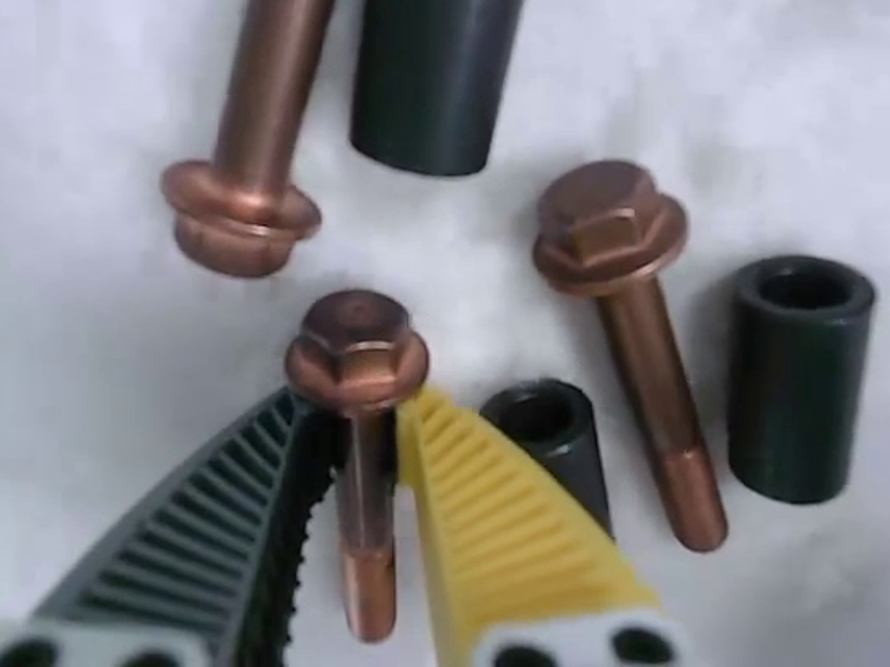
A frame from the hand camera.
What is the true length of the loose sleeve, not its size in pixels? Roughly is fine.

4 centimetres.

Estimate the true distance between the copper bolt located at 355,347 and the loose sleeve located at 799,376. Roughly is fine.

6 centimetres.

How far from the camera would you say the copper bolt located at 355,347 is? Roughly is fine.

10 centimetres.

